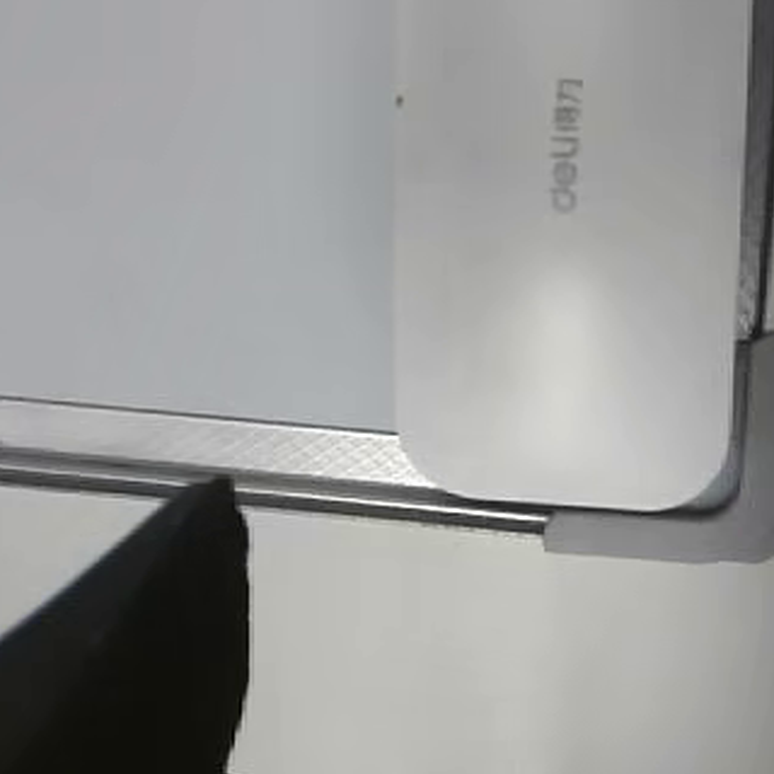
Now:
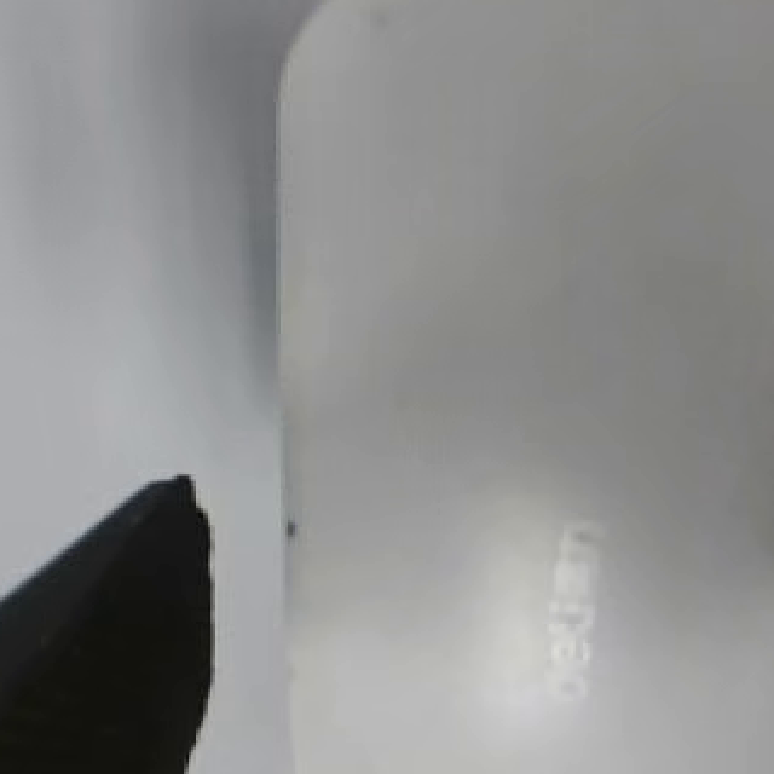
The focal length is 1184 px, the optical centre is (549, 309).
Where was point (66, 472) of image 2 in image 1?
[249, 177]
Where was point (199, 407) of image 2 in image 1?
[342, 127]
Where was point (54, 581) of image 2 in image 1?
on the gripper
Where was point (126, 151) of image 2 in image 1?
out of view
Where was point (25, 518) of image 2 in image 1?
[217, 213]
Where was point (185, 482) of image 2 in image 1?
on the gripper
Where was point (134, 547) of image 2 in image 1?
on the gripper
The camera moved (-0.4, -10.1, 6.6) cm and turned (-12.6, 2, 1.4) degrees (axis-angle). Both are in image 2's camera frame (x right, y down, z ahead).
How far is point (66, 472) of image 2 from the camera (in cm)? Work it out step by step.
Match in image 1: (249, 177)
Lens distortion: small
Corrected for the turn = (249, 177) rotated by (12.6, -2, -1.4) degrees = (181, -92)
Shift in y = -92 − 472 = -564 px
Pixels from centre = -92 − 309 = -401 px
Depth = (focal length × move down − pixels from centre × move ahead) ÷ shift = (1184 × (-10.1) − (-401) × 6.6) ÷ (-564) = (-11958.4 − (-2646.6)) ÷ (-564) = -9311.8 ÷ (-564) = 16.5 cm
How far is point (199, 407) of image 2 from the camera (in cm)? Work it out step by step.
Match in image 1: (342, 127)
Lens distortion: small
Corrected for the turn = (342, 127) rotated by (12.6, -2, -1.4) degrees = (277, -150)
Shift in y = -150 − 407 = -557 px
Pixels from centre = -150 − 309 = -459 px
Depth = (focal length × move down − pixels from centre × move ahead) ÷ shift = (1184 × (-10.1) − (-459) × 6.6) ÷ (-557) = (-11958.4 − (-3029.4)) ÷ (-557) = -8929 ÷ (-557) = 16.0 cm
